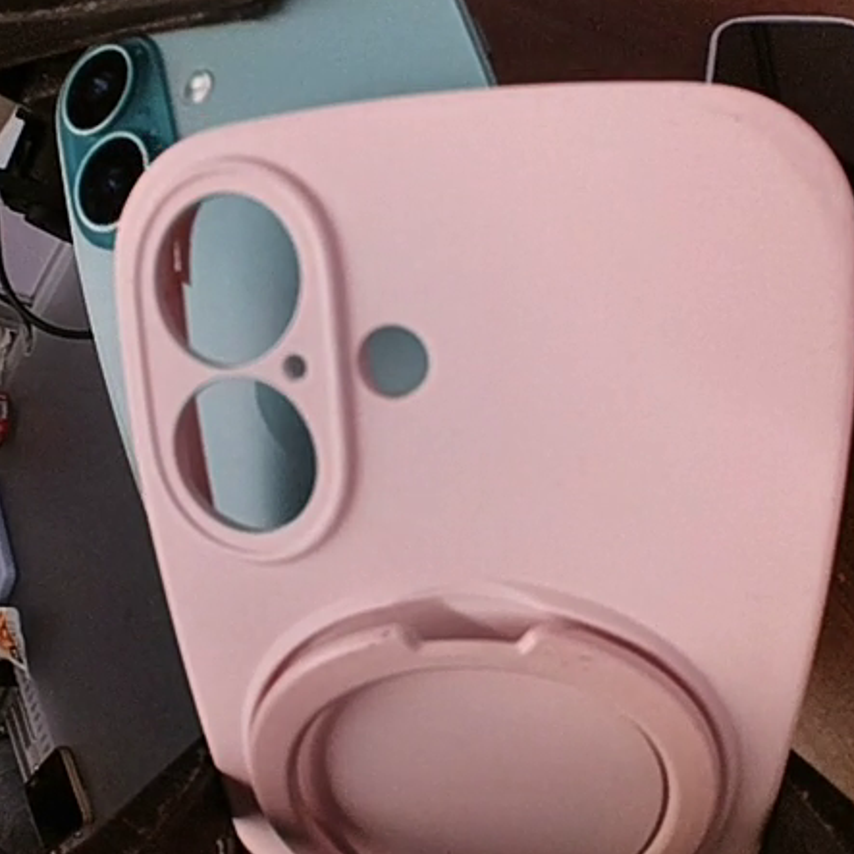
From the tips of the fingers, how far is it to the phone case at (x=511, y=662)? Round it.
approximately 4 centimeters
